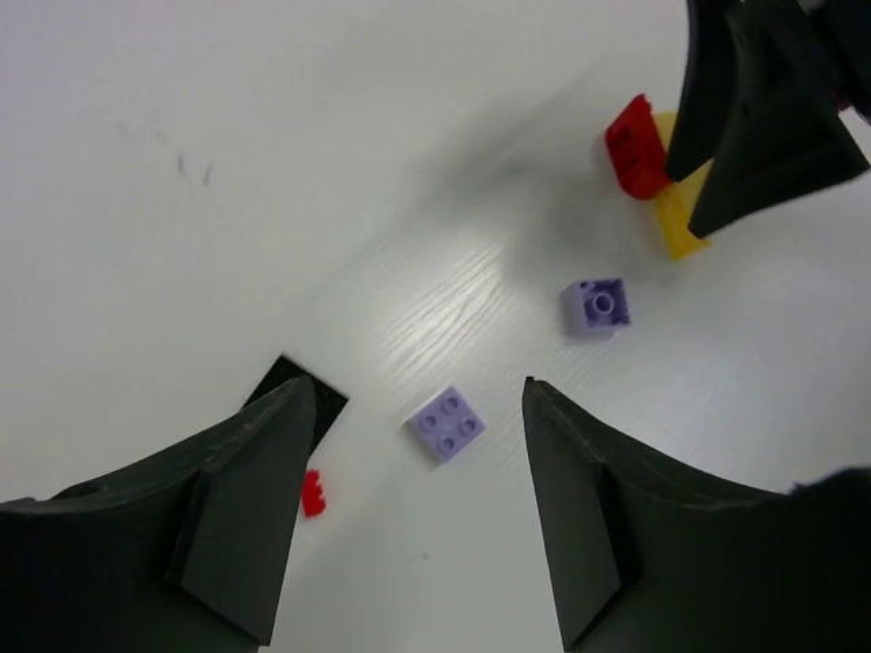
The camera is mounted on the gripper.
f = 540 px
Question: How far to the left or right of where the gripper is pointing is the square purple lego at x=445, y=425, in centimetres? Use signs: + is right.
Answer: 1.0

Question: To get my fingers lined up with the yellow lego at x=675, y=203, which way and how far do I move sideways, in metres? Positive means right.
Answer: 0.162

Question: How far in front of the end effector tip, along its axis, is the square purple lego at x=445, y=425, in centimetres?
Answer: 6.9

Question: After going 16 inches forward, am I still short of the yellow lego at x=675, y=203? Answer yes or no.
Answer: no

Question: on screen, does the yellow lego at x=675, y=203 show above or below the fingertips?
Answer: above

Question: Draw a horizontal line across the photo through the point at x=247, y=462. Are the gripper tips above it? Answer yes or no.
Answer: yes

